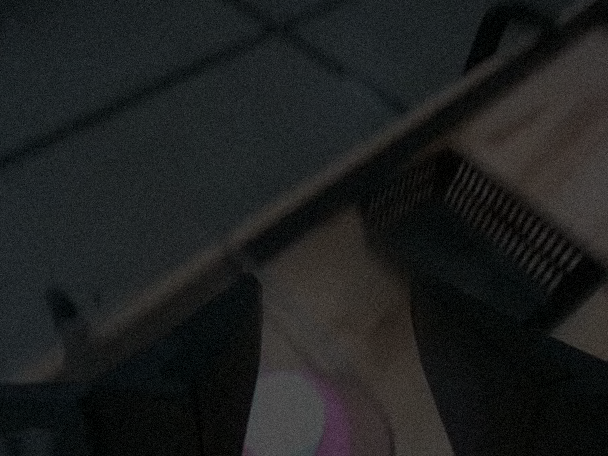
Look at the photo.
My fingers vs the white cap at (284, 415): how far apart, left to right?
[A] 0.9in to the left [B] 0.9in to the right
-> [A] 0.9in to the left
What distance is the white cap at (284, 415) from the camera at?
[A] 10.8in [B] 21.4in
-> [A] 10.8in
